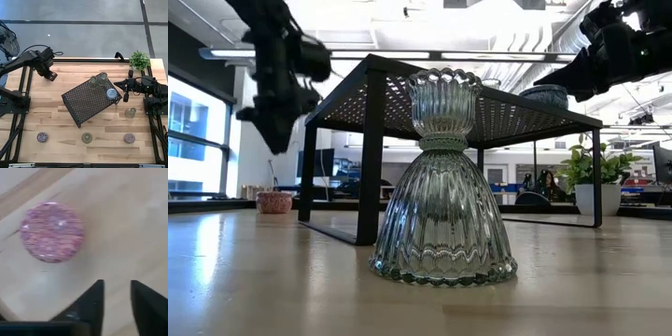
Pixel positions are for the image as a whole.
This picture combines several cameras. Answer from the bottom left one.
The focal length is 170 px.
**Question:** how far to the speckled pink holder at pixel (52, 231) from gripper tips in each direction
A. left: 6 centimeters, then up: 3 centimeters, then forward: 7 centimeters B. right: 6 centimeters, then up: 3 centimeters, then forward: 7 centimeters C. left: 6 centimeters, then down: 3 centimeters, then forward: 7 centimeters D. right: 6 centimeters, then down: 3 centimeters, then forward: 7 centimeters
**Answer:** A

